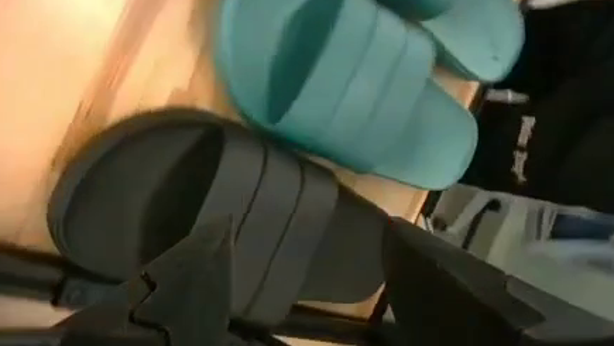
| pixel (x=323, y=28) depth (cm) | 27.4 |
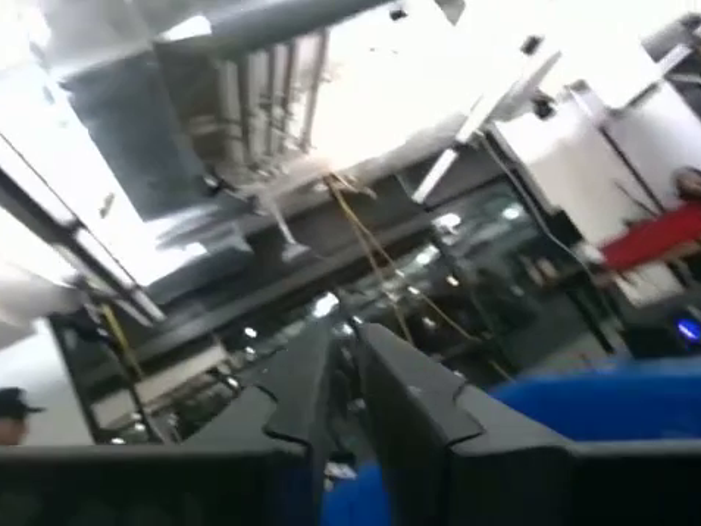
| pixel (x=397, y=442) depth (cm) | 8.3 |
